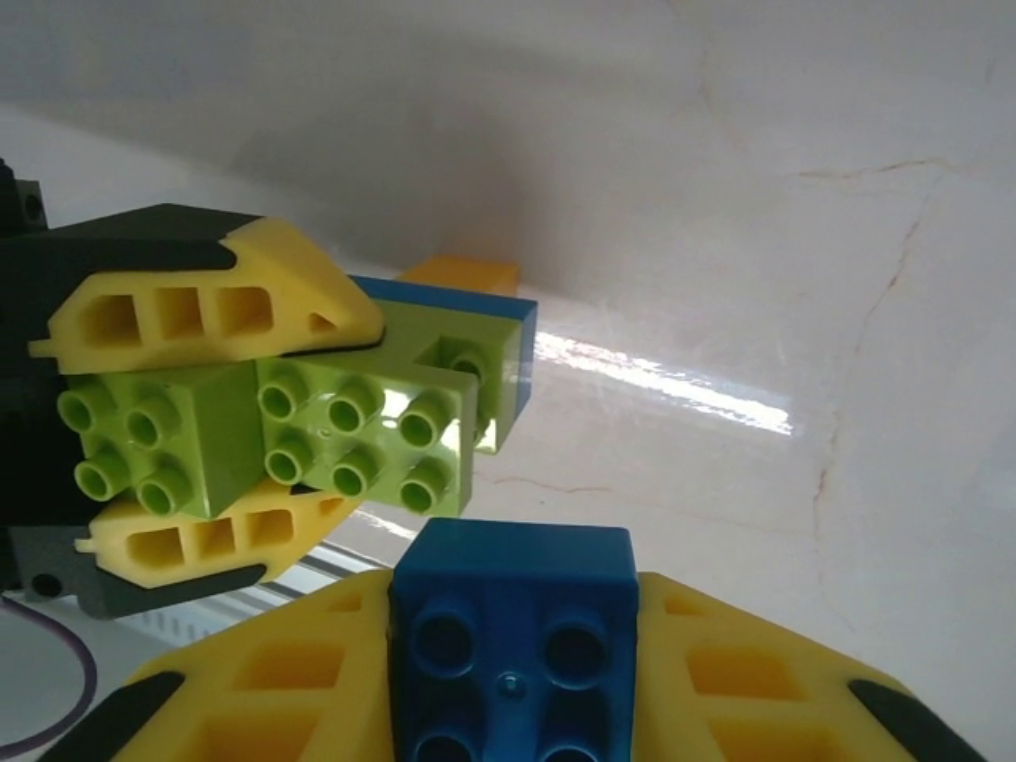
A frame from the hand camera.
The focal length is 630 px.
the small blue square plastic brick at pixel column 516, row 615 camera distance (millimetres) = 79
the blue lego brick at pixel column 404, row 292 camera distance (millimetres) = 177
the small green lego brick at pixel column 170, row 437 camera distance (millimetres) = 121
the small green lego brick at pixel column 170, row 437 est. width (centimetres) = 3.5
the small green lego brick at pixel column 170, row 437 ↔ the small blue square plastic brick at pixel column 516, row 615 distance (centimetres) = 8.1
